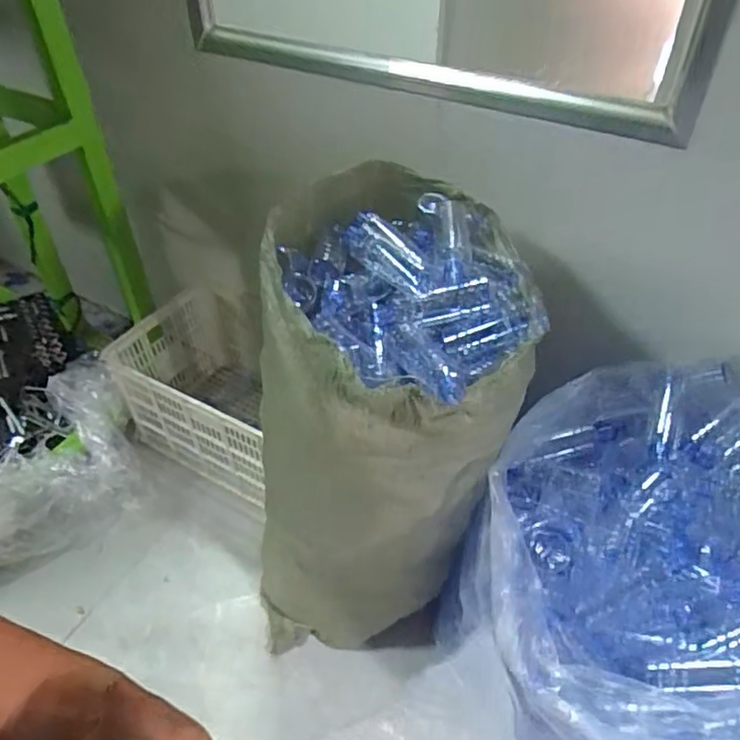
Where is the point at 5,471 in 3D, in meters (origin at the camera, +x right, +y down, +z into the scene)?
(-0.922, 0.255, 1.560)

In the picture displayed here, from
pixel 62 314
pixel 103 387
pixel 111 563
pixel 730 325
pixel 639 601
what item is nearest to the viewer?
pixel 639 601

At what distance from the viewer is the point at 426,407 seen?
832 mm

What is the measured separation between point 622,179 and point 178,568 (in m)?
1.381

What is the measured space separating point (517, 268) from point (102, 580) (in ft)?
4.223

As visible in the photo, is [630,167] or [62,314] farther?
[62,314]

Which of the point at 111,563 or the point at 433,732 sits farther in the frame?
the point at 111,563

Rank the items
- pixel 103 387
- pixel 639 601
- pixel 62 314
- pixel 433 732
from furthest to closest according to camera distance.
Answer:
pixel 62 314 → pixel 103 387 → pixel 639 601 → pixel 433 732

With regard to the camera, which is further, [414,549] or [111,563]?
[111,563]

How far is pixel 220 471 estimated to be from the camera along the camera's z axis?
170.4cm

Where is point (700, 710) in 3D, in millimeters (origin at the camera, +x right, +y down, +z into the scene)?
(411, 423, 768)

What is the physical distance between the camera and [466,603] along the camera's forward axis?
1.059m

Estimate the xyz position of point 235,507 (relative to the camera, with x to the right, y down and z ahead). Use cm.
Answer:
(-37.4, 38.2, 172.0)

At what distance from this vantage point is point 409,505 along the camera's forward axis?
968 millimetres

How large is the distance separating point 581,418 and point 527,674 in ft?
1.573

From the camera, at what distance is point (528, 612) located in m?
0.856

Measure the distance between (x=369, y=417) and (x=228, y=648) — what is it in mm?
916

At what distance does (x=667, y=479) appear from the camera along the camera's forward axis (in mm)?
997

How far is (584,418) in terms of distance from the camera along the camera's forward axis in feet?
3.730

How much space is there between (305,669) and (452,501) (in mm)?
700

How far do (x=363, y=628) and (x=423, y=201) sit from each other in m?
0.924

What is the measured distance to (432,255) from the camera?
101.1 centimetres

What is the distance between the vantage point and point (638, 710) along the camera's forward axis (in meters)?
0.796
